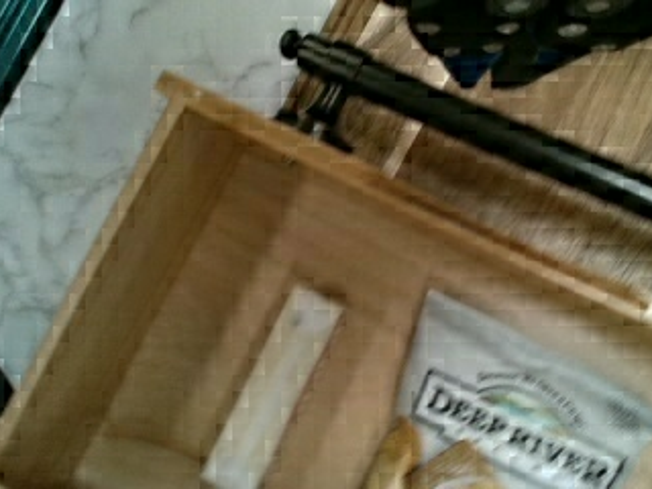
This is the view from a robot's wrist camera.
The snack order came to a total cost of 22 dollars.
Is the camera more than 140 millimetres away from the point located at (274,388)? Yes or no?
yes
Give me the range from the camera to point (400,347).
363 millimetres
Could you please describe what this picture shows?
It shows an open wooden drawer with a dark bar handle, holding a bag of chips and a long pale strip, with part of a black gripper visible at the top.
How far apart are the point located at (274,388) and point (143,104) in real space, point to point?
230 millimetres
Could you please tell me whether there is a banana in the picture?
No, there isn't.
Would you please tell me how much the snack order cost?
The snack order cost 22 dollars.
